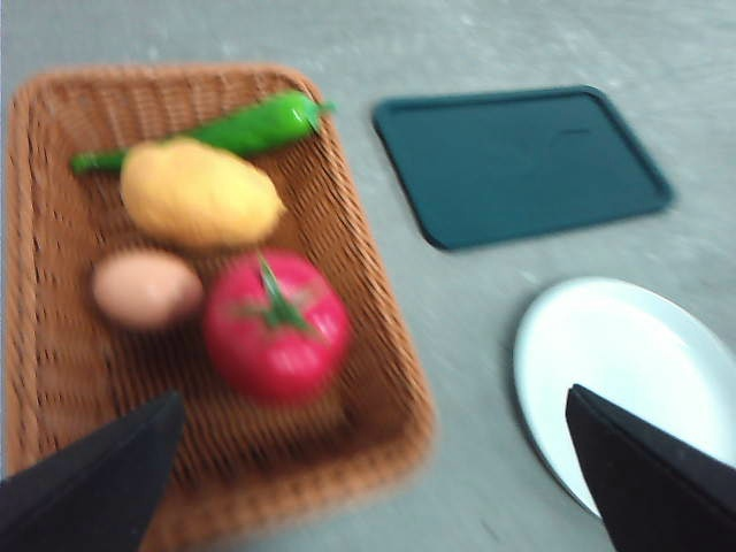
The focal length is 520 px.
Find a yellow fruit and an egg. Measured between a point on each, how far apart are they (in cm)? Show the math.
Yellow fruit: pixel (190, 192), depth ≈ 31.0 cm
Egg: pixel (144, 288), depth ≈ 29.5 cm
Offset across the image ≈ 6.0 cm
Depth offset = 31.0 - 29.5 = 1.5 cm
Total distance = sqrt(offset across the image^2 + depth offset^2) = sqrt(6.0^2 + 1.5^2) = 6.2 cm
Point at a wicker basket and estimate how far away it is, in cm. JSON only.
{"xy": [254, 466], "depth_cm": 29.7}
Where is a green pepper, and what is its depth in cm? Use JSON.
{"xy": [288, 115], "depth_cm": 35.0}
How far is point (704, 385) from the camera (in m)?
0.399
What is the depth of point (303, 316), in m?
0.273
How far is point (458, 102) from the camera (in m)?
0.504
